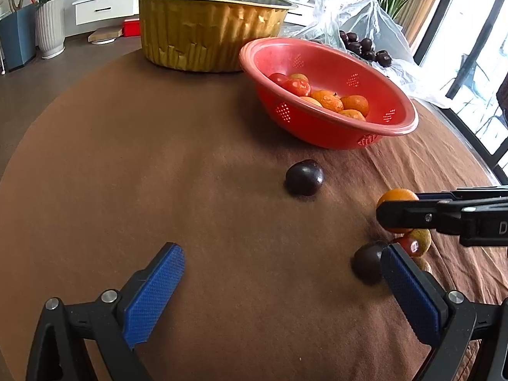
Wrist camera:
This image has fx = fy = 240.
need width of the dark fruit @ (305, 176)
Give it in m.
Somewhere near 0.028 m.
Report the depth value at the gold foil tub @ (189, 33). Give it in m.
It's roughly 0.221 m from the lens.
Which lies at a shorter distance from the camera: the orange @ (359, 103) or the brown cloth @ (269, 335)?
The brown cloth is nearer the lens.
